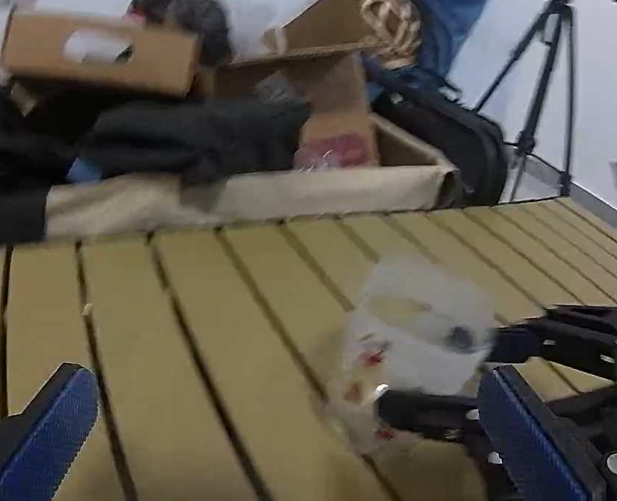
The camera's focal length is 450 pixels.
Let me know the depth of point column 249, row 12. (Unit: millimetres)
710 millimetres

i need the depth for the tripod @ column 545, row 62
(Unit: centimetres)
95.7 centimetres

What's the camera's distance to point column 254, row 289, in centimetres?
32.7 centimetres

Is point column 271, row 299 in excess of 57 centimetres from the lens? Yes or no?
No

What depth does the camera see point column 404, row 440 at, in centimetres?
21.9 centimetres

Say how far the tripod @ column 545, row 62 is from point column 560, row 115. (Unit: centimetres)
114.6 centimetres

